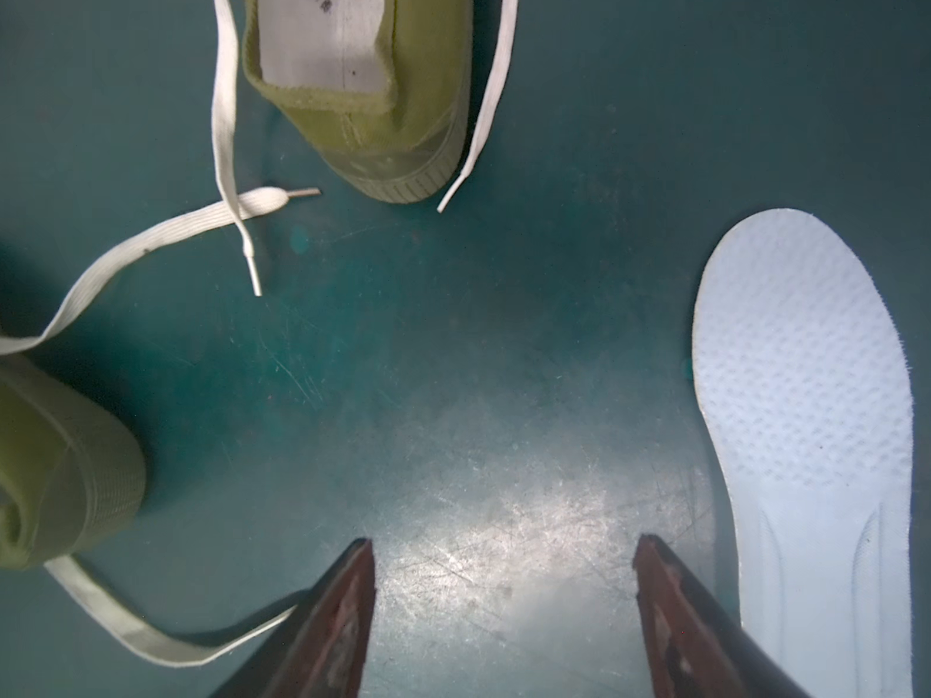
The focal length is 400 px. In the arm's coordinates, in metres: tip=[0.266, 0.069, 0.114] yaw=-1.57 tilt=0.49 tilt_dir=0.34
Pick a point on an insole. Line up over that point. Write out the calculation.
Insole: at (802, 383)
Where the gripper would land: (531, 447)
Error right in the image ≈ 0.121 m
Error up in the image ≈ 0.034 m
Image right, in the arm's axes = (cos(yaw), sin(yaw)) = (cos(-1.57), sin(-1.57)) = (0.001, -1.000)
Image up, in the arm's axes = (-sin(yaw), cos(yaw)) = (1.000, 0.001)
Move = error right * image right + error up * image up = 0.121 * (0.001, -1.000) + 0.034 * (1.000, 0.001) = (0.034, -0.121) m
Target = tip + move = (0.266, 0.069) + (0.034, -0.121) = (0.300, -0.052) m
Length of the move = sqrt(0.034^2 + (-0.121)^2) = 0.126 m
Lined up before the move (within 0.02 m)? 0.126 >= 0.02, so no
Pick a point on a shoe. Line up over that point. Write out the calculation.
Shoe: at (34, 471)
Where the gripper would land: (531, 447)
Error right in the image ≈ -0.223 m
Error up in the image ≈ -0.007 m
Image right, in the arm's axes = (cos(yaw), sin(yaw)) = (cos(-1.57), sin(-1.57)) = (0.001, -1.000)
Image up, in the arm's axes = (-sin(yaw), cos(yaw)) = (1.000, 0.001)
Move = error right * image right + error up * image up = -0.223 * (0.001, -1.000) + (-0.007) * (1.000, 0.001) = (-0.007, 0.223) m
Target = tip + move = (0.266, 0.069) + (-0.007, 0.223) = (0.259, 0.292) m
Length of the move = sqrt((-0.007)^2 + 0.223^2) = 0.223 m
Lined up before the move (within 0.02 m)? 0.223 >= 0.02, so no
